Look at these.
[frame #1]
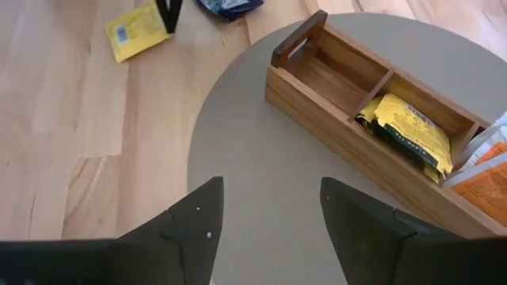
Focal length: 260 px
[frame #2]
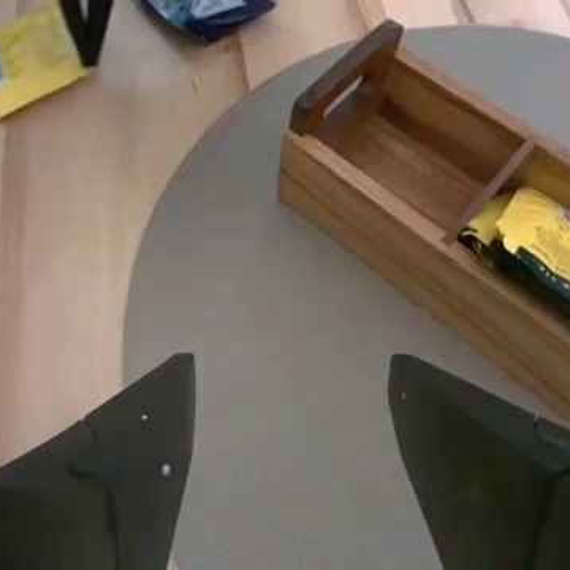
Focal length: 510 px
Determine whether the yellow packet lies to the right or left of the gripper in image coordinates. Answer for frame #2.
right
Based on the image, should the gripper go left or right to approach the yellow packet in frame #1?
right
